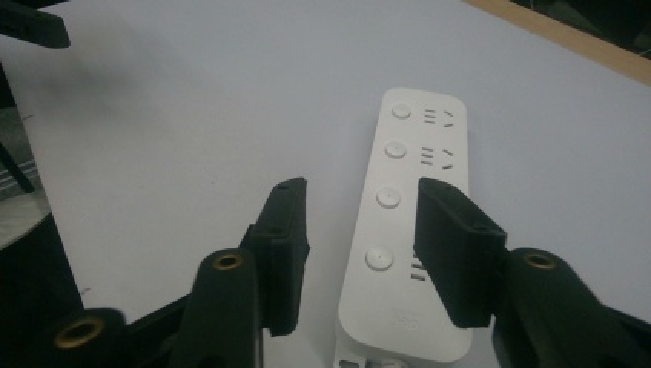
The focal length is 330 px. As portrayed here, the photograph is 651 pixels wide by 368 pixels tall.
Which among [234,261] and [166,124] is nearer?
[234,261]

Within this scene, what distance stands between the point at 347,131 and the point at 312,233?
10.4 cm

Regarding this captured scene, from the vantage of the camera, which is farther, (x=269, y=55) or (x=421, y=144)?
(x=269, y=55)

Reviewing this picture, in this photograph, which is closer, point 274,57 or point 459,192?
point 459,192

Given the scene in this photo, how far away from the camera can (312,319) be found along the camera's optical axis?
7.66 inches

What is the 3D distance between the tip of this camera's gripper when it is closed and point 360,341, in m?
0.082

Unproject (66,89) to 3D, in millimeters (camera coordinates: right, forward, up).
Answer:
(-250, 321, 91)

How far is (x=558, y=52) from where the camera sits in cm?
37.0

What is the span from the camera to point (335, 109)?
307 mm

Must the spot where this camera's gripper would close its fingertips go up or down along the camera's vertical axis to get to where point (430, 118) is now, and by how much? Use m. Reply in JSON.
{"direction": "up", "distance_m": 0.056}

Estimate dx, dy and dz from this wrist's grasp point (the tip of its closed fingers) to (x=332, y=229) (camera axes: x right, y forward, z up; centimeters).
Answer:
(-0.4, 11.9, -2.5)

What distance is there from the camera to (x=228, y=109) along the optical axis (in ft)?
1.002

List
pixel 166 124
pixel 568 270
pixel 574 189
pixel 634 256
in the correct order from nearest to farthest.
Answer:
pixel 568 270 → pixel 634 256 → pixel 574 189 → pixel 166 124

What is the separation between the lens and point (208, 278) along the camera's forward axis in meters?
0.064

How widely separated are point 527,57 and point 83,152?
44.4 cm

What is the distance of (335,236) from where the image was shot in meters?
0.227

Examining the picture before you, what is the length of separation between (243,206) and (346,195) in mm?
75

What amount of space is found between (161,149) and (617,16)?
199.7 centimetres

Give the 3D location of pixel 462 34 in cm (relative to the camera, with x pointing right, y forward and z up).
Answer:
(16.2, 39.0, 17.6)

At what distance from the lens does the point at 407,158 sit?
0.229 meters

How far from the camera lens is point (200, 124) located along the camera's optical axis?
0.293 metres

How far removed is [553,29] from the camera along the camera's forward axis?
400mm

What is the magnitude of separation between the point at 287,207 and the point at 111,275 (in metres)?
0.184

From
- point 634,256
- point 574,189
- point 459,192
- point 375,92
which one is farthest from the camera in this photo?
point 375,92

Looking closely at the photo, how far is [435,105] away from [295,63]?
16.1cm

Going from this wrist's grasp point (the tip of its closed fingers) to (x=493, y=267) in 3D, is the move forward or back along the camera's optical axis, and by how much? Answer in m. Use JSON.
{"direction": "back", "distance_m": 0.040}

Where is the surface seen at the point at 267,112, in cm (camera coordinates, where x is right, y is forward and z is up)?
(-5.2, 30.3, 6.5)
